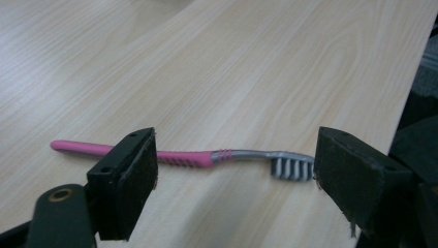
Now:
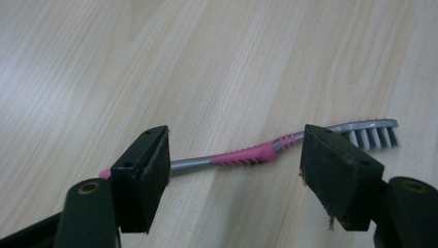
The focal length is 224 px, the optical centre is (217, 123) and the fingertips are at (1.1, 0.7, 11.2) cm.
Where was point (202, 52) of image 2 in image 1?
[181, 69]
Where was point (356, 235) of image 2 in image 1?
out of view
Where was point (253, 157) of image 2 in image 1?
[192, 160]
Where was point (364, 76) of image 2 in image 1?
[303, 121]
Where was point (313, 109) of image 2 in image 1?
[256, 136]
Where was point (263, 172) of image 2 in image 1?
[198, 176]
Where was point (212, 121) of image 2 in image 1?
[169, 124]
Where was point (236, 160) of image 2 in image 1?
[176, 159]
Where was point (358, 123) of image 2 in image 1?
[286, 153]
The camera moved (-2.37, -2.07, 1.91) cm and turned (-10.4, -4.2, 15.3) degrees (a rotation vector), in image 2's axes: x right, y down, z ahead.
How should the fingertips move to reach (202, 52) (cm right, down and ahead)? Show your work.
In image 1: (181, 69)
Lens distortion: small
With the camera's turn undone = (181, 69) rotated by (10.4, 4.2, -15.3) degrees = (177, 35)
Shift in x = 177 - 202 = -25 px
Pixels from centre = 177 - 217 = -40 px
Depth = (focal length × move right - pixels from centre × move ahead) / shift = (224 × (-2.37) - (-40) × 1.91) / (-25) = (-530.88 - (-76.4)) / (-25) = -454.48 / (-25) = 18.2 cm
Right of the camera = (x - centre x) × depth / focal length = (202 - 217) × 18.2 / 224 = -1.2 cm
Down from the camera = (y - centre y) × depth / focal length = (52 - 123) × 18.2 / 224 = -5.8 cm
From the fingertips = (right, down, depth) - fingertips = (-1.2, -5.8, 18.2) - (1.1, 0.7, 11.2) = (-2.3, -6.5, 7.0) cm
Between the fingers? no
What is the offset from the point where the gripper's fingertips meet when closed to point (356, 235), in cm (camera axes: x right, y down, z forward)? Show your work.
In image 1: out of view, so can't triangulate
Depth ≈ 11.1 cm
Right of the camera = (x - centre x) × depth / focal length = (356 - 217) × 11.1 / 224 = 6.9 cm
Down from the camera = (y - centre y) × depth / focal length = (235 - 123) × 11.1 / 224 = 5.5 cm
From the fingertips = (right, down, depth) - fingertips = (6.9, 5.5, 11.1) - (1.1, 0.7, 11.2) = (5.8, 4.8, -0.1) cm
Between the fingers? no
